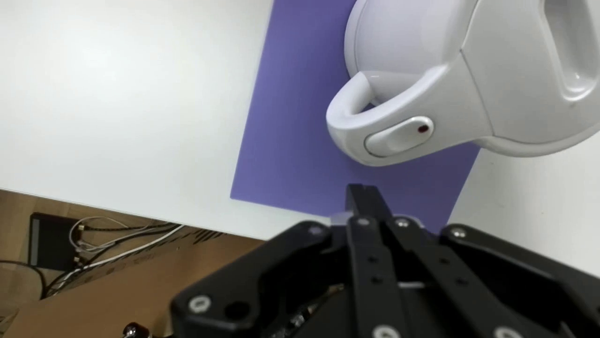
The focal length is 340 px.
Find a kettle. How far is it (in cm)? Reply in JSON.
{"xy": [422, 33], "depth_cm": 19.1}
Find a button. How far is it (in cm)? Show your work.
Position in the image: (398, 137)
Opposite edges: (368, 151), (433, 123)
Size in pixels = sqrt((433 - 368)^2 + (151 - 123)^2) = 71 px
Physical size: about 3.8 cm
Distance from the camera = focal length * physical size / size in pixels = 340 * 3.8 / 71 = 18.2 cm
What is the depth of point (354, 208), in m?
0.146
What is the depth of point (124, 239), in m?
1.129
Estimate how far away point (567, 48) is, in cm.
17.5
